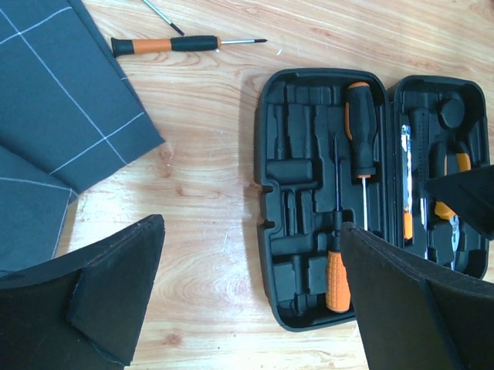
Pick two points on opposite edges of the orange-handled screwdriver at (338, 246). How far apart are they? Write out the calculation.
True span ≈ 16.0 cm
Edge pixels: (338, 156), (338, 312)
Span in the image = 312 − 156 = 156 px
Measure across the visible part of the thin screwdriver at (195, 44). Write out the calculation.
True span ≈ 12.2 cm
Edge pixels: (112, 47), (245, 43)
Span in the image = √((245 − 112)² + (47 − 43)²) = 133 px
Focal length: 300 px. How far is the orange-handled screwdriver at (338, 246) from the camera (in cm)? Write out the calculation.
Depth = focal length × true span / span in the image = 300 × 16.0 / 156 = 30.8 cm
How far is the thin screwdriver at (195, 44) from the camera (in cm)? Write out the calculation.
Depth = focal length × true span / span in the image = 300 × 12.2 / 133 = 27.5 cm
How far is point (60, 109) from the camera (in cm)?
23.9
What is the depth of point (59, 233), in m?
0.226
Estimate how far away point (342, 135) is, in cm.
31.5
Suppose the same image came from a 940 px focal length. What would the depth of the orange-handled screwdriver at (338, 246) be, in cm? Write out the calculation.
Depth = focal length × true span / span in the image = 940 × 16.0 / 156 = 96.4 cm
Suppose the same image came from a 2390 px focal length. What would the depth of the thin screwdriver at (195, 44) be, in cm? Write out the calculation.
Depth = focal length × true span / span in the image = 2390 × 12.2 / 133 = 219.2 cm
